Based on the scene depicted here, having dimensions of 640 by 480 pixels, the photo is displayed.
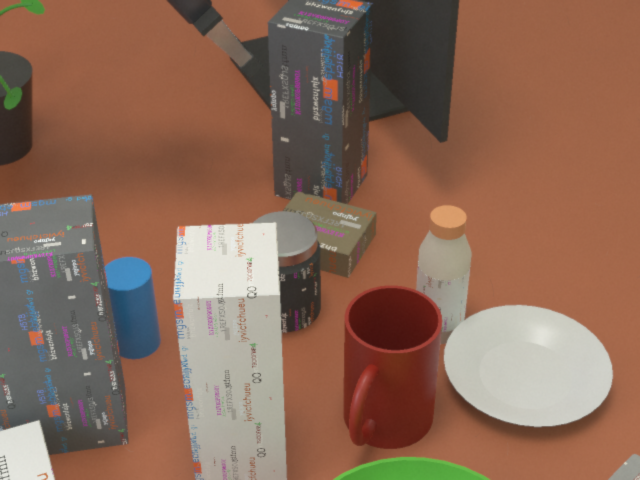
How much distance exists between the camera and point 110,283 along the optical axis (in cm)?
91.6

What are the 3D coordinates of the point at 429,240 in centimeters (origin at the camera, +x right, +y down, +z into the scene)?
(9.2, 0.0, 92.1)

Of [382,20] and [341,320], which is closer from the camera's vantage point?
[341,320]

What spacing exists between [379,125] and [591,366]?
0.422 m

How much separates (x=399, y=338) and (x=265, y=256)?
19.8cm

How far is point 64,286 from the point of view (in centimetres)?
77.2

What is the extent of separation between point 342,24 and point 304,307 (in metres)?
0.263

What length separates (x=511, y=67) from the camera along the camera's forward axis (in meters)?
1.340

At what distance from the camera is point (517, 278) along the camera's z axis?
1.042 m

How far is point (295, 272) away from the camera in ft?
3.074

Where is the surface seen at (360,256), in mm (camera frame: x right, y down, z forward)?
(39, 16, 1062)

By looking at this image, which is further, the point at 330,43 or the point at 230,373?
the point at 330,43

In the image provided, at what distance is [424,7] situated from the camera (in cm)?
102.4

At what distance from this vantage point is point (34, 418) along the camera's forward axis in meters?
0.850

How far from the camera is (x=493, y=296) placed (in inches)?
40.29

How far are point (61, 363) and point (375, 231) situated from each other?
1.248ft

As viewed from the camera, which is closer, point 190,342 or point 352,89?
point 190,342
